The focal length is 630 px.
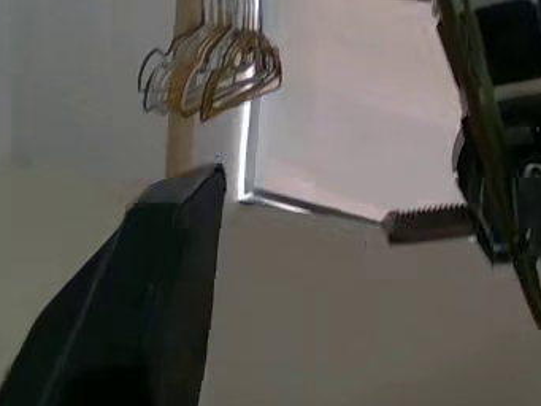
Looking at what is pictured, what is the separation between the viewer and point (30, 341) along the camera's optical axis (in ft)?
0.228

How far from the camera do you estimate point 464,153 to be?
285mm

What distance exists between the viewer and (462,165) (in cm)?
28.8

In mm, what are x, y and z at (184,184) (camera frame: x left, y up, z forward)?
(12, 3, 88)

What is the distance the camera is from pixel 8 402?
67 millimetres

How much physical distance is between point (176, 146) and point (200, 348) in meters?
0.795

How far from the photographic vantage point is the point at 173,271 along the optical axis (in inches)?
2.81

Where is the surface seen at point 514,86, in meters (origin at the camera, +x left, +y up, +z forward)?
(-0.108, 0.051, 0.266)

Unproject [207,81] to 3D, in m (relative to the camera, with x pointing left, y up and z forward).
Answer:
(0.076, 0.148, 0.757)

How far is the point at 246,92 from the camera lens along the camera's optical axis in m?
0.871

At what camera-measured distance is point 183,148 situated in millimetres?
867

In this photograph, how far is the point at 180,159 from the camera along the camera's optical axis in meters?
0.875

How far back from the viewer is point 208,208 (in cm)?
9.2
